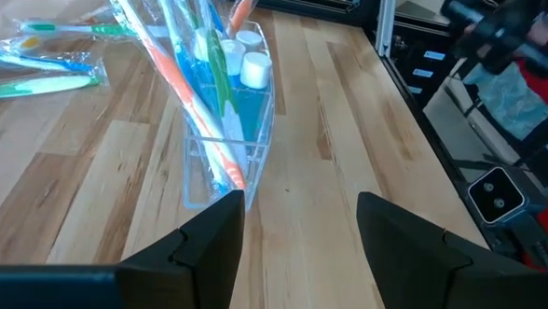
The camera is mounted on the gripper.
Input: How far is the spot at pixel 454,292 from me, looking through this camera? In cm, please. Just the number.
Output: 5.7
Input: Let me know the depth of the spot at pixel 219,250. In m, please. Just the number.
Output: 0.075
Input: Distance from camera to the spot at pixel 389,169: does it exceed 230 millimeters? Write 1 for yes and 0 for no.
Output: 1
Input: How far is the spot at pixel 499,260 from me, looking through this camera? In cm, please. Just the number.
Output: 6.0
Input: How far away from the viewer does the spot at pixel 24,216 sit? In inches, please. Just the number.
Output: 8.2
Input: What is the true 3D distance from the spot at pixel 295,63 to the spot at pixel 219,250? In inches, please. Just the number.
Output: 15.9
